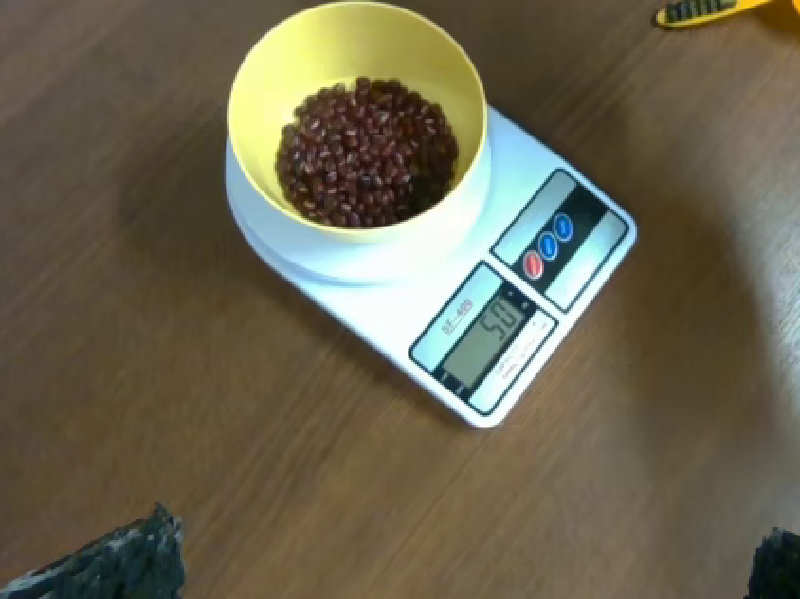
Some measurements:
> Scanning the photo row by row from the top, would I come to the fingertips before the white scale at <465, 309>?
No.
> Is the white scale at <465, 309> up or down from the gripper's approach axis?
Down.
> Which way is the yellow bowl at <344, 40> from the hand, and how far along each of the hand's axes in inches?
2.7 inches to the left, 2.9 inches up, 11.0 inches forward.
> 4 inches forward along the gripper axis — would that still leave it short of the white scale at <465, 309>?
Yes.
